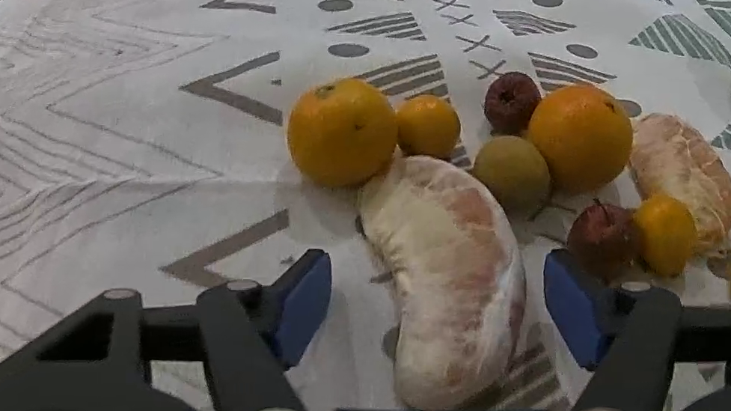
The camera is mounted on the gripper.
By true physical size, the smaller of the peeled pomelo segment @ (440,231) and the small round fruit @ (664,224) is the small round fruit.
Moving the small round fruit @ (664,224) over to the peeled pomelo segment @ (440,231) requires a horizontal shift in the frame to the left.
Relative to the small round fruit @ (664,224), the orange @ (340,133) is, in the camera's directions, 11.0cm left, 3.2cm up and 0.1cm back.
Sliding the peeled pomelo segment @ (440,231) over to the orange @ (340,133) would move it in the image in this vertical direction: up.
